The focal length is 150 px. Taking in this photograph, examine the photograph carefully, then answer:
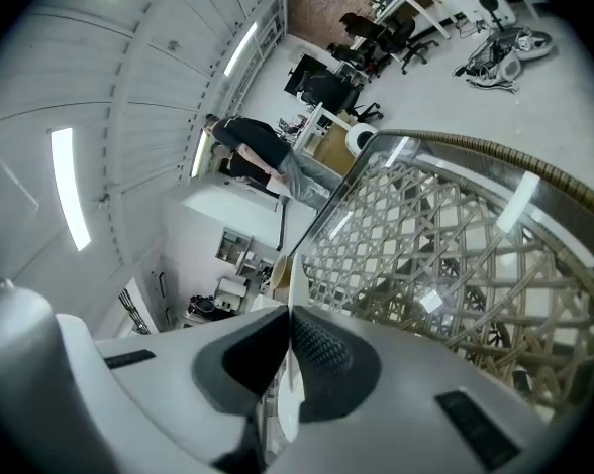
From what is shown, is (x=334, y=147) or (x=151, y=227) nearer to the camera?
(x=334, y=147)

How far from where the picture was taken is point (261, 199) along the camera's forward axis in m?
4.576

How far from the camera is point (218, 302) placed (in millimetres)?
3719

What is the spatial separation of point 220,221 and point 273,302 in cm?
295.6

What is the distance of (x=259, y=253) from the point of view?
294.2 centimetres

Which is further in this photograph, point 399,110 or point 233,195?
point 233,195

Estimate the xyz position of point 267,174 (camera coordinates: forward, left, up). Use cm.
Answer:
(182.3, 37.5, 78.7)

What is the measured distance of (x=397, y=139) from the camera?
9.61 inches

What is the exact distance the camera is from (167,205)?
8.510ft

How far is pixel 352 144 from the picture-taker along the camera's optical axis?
117.6 centimetres

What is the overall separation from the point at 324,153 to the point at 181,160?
3122 mm

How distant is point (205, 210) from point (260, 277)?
194.0 cm

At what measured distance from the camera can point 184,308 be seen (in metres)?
4.791

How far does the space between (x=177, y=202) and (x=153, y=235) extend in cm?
102.6

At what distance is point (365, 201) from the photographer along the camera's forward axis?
11.66 inches

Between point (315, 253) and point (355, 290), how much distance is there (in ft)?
0.588

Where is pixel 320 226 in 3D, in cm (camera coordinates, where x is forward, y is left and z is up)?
(43.4, -6.8, 3.0)

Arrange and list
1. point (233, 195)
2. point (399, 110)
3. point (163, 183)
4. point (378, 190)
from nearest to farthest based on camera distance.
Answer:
point (378, 190) < point (399, 110) < point (163, 183) < point (233, 195)

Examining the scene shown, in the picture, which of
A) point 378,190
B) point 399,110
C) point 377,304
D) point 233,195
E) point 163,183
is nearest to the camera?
point 377,304

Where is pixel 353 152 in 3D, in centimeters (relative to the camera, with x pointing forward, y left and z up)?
(132.1, -54.8, 81.6)

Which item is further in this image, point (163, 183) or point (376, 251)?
point (163, 183)

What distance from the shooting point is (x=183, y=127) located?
2.086m

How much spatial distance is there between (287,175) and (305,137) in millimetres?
501
